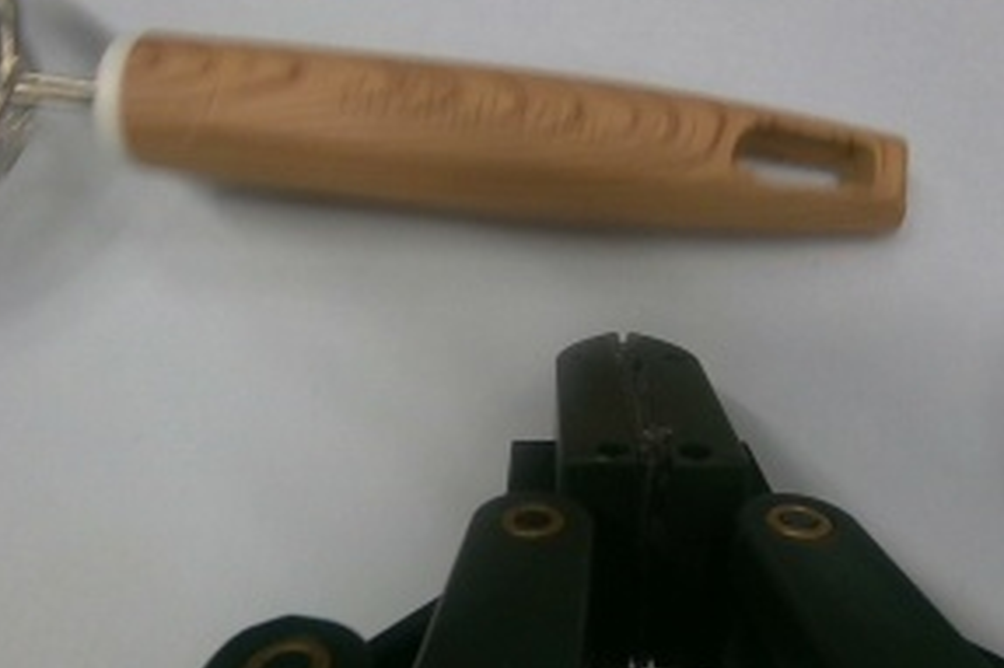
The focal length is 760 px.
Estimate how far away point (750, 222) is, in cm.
12.3
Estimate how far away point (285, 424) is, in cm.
11.7
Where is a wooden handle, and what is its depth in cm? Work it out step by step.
Location: (512, 145)
Opposite edges: (115, 101), (905, 186)
Size in pixels = sqrt((905 - 115)**2 + (186 - 101)**2) = 795 px
Real size ~ 12.2 cm
Distance = focal length * real size / size in pixels = 760 * 12.2 / 795 = 11.7 cm
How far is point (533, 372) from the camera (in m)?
0.119
